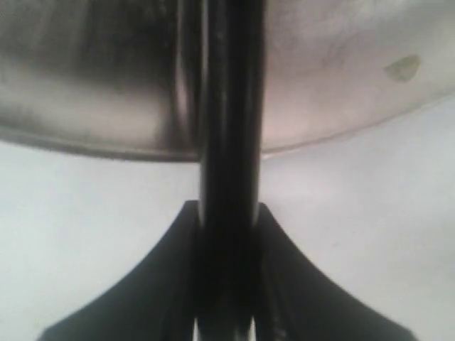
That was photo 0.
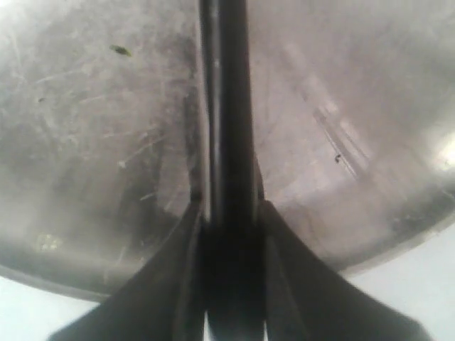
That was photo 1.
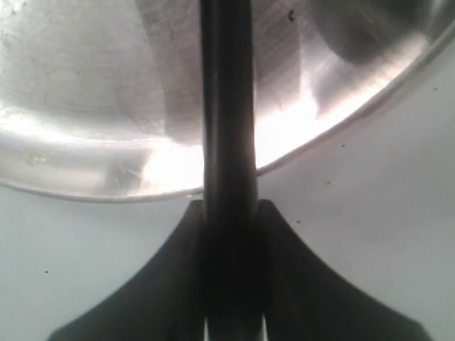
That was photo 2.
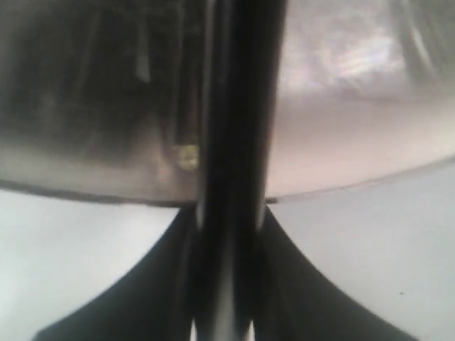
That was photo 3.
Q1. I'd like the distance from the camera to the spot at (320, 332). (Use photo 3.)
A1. Close to 0.063 m.

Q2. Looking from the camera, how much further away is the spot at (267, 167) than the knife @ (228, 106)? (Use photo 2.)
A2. Something like 0.039 m.

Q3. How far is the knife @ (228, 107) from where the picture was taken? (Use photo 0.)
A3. That's 0.094 m.

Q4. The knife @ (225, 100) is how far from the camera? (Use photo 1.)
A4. 0.103 m, roughly.

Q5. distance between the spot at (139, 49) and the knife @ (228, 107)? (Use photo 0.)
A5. The distance is about 0.036 m.

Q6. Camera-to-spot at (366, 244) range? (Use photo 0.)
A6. It's 0.178 m away.

